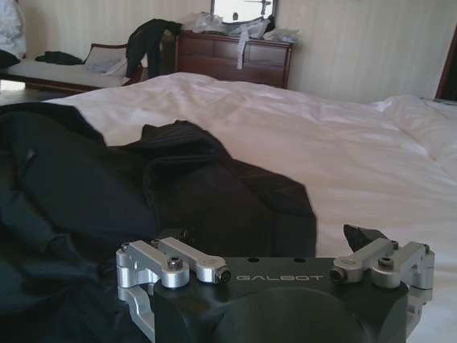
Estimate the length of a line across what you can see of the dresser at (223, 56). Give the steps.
Physical size: about 112.8 cm
Edges: (177, 51), (289, 65)
Size in the image = sqrt((289 - 177)^2 + (65 - 51)^2) = 113 px
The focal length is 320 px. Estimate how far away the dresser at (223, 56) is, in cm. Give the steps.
Depth = focal length * physical size / size in the image = 320 * 112.8 / 113 = 319.4 cm
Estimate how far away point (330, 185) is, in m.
0.525
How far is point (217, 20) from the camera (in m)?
3.081
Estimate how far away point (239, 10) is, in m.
3.319
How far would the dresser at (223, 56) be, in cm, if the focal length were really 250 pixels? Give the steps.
Depth = focal length * physical size / size in the image = 250 * 112.8 / 113 = 249.6 cm
